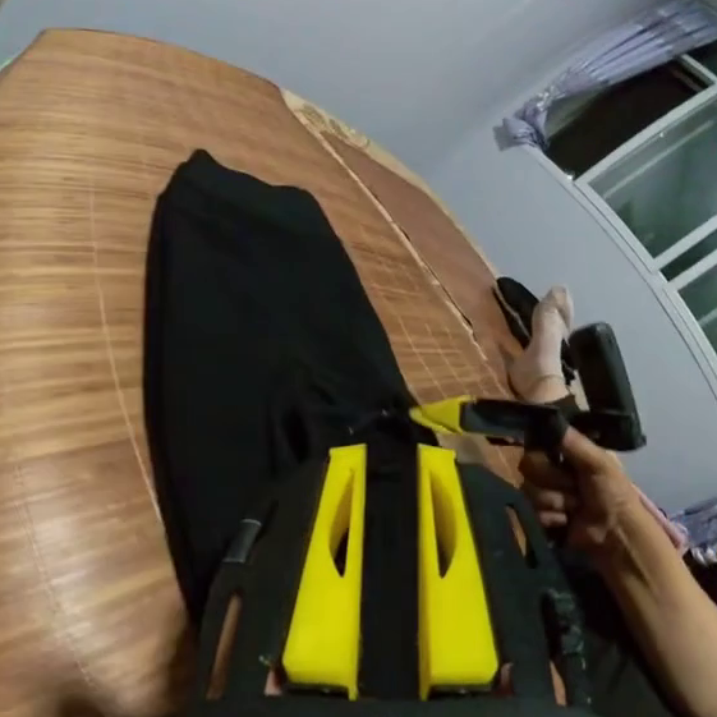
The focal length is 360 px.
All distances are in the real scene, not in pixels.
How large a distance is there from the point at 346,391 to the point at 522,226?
96.86 inches

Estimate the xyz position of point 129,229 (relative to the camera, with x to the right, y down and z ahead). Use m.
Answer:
(-0.238, -0.149, 0.338)

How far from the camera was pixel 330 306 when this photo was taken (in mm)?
422

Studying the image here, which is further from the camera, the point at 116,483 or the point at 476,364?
the point at 476,364

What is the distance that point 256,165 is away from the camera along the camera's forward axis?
2.076 feet

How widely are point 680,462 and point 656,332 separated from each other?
820mm

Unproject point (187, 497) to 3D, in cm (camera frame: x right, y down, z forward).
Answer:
(-11.3, 8.3, 20.7)

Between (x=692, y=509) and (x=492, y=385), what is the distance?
6.213 feet

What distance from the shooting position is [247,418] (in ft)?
0.874

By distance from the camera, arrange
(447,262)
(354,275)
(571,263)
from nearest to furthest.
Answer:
(354,275) < (447,262) < (571,263)

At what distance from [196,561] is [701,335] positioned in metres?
2.637

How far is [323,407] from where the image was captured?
0.989 feet

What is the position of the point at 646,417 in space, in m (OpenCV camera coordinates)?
(1.752, 0.251, 1.752)

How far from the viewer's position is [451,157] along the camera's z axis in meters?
2.627

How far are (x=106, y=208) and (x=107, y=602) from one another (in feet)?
1.240

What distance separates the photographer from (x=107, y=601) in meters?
0.143

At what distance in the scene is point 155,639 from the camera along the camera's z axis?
0.144m

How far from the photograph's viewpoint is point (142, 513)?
0.626 feet

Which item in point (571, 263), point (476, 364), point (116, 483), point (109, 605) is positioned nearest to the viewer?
point (109, 605)

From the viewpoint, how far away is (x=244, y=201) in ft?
1.435

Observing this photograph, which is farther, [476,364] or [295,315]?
[476,364]

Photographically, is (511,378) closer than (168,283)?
No

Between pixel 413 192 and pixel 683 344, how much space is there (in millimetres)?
1818
